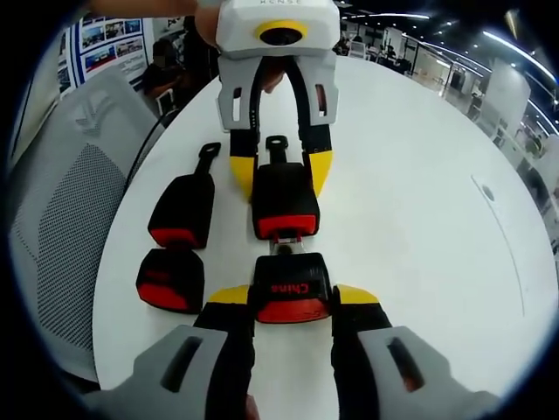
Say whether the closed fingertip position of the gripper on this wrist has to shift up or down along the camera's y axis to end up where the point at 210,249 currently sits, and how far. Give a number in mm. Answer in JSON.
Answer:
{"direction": "up", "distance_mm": 26}

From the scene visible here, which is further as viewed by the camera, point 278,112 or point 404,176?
point 278,112

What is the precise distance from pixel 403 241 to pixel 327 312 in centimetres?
11.1

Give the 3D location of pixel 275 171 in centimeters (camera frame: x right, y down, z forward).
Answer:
(-0.8, -3.3, 16.2)

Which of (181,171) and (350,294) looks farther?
(181,171)

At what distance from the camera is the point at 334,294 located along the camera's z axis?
10.2 cm

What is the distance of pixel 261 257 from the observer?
0.411 feet

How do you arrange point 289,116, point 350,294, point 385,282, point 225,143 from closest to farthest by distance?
point 350,294 < point 385,282 < point 225,143 < point 289,116

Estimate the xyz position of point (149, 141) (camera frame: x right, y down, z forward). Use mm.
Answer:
(-243, -120, 251)

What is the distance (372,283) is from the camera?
129mm

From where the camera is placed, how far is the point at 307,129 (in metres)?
0.139

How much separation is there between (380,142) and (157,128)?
1.330ft

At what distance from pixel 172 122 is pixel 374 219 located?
40.4 cm

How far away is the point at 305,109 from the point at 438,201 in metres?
0.209

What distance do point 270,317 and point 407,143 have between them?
0.343m

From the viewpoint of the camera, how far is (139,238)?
0.485ft

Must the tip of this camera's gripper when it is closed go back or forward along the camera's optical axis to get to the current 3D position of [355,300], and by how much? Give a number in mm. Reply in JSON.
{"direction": "back", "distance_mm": 41}

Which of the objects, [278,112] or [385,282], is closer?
[385,282]

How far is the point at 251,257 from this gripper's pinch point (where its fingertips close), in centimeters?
4.2

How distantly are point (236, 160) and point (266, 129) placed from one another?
0.488 feet

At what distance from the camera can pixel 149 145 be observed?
251mm

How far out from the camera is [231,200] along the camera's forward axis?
0.591 feet

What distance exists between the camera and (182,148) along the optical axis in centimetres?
24.5

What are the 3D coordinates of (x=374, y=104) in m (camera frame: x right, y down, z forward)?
(0.213, -0.247, 0.356)

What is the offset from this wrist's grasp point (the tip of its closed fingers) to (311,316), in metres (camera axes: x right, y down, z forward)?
(0.012, 0.003, -0.029)

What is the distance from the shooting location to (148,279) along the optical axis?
9.4 centimetres

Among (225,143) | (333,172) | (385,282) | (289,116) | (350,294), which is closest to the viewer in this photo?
(350,294)
